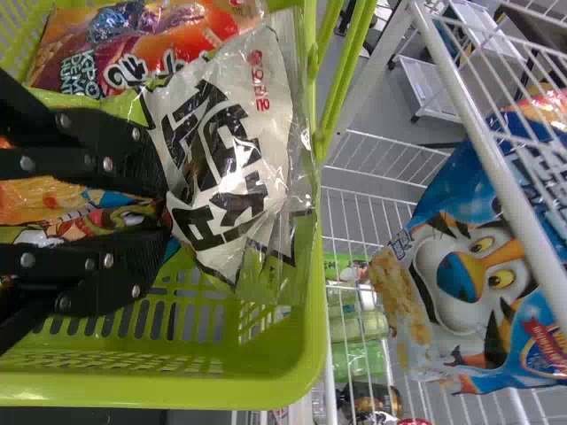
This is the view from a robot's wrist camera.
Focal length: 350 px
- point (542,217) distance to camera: 319 millimeters
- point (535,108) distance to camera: 354 millimeters
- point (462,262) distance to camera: 361 millimeters
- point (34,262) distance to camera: 99 millimeters
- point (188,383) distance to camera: 166 millimeters
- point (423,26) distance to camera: 301 millimeters
